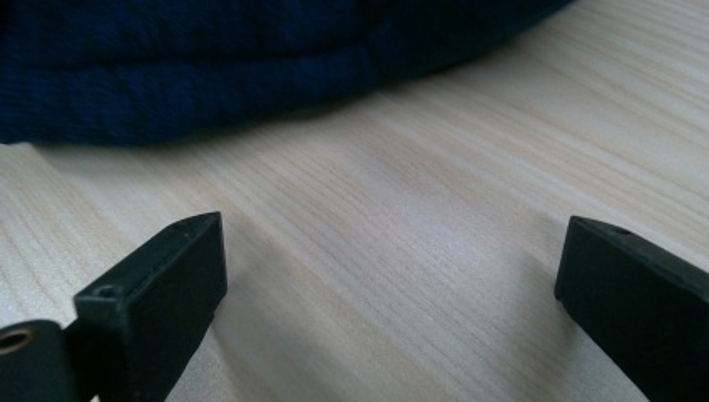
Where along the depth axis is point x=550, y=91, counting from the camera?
It's 0.131m away.

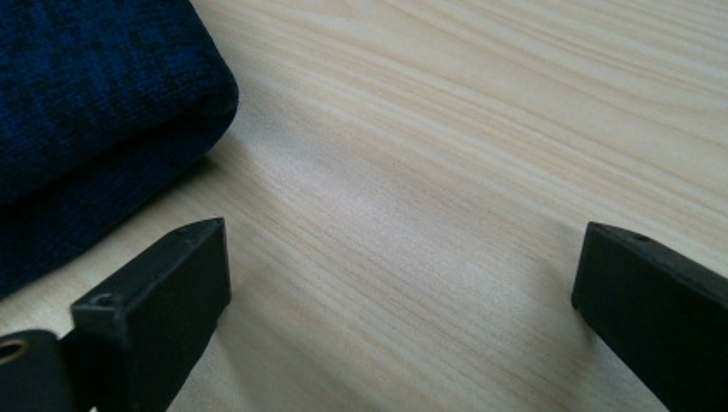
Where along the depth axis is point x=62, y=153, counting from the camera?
It's 0.098m away.

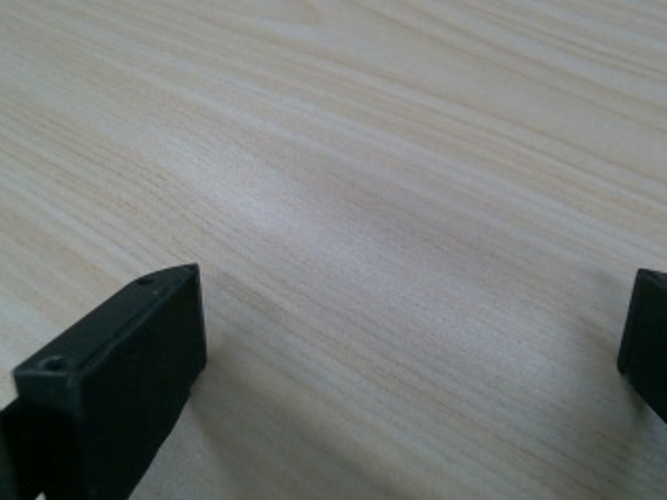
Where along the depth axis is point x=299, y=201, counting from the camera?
It's 0.119m away.

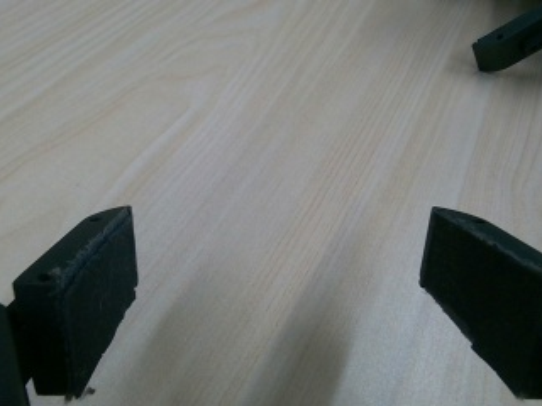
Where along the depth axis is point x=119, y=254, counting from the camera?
It's 0.082m away.

